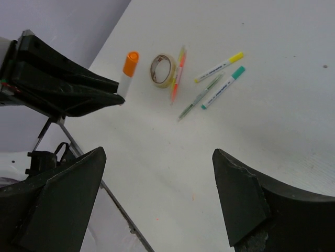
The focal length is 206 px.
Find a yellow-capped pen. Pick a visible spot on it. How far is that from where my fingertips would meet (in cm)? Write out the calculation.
Where the fingertips would meet: at (158, 151), depth: about 14.9 cm
Yellow-capped pen: at (219, 66), depth: about 46.7 cm
Ahead = object depth - fingertip depth = 46.7 - 14.9 = 31.8 cm
Right of the fingertips: about 12.5 cm
Down from the fingertips: about -15.9 cm
Distance = sqrt(ahead^2 + right^2 + down^2) = sqrt(31.8^2 + 12.5^2 + (-15.9)^2) = 37.7 cm
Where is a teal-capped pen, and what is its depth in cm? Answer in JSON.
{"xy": [224, 86], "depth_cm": 44.8}
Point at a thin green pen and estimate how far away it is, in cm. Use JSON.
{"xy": [199, 97], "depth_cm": 47.5}
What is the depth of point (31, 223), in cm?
6.8
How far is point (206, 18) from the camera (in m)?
0.543
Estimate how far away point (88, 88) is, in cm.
25.5
